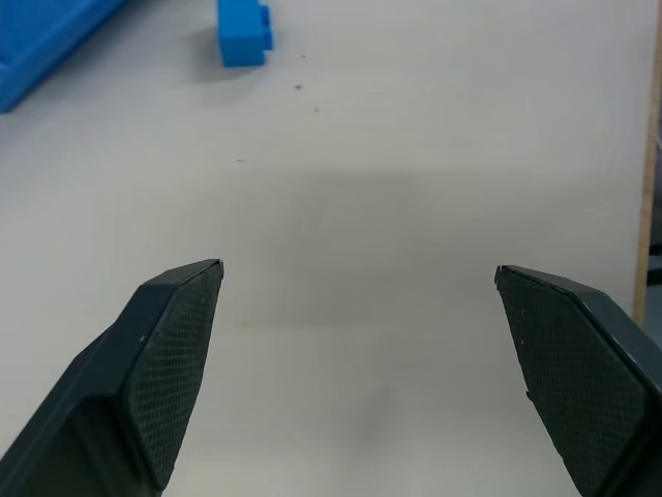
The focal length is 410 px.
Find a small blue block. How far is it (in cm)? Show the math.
Pixel: (244, 20)
Edge pixels: (218, 33), (271, 32)
Span in pixels = √((271 − 218)² + (33 − 32)²) = 53 px
Actual span ≈ 2.6 cm
Distance = focal length × actual span / span in pixels = 410 × 2.6 / 53 = 20.1 cm
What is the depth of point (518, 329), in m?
0.092
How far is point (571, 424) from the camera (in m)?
0.071
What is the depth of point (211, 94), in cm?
20.2
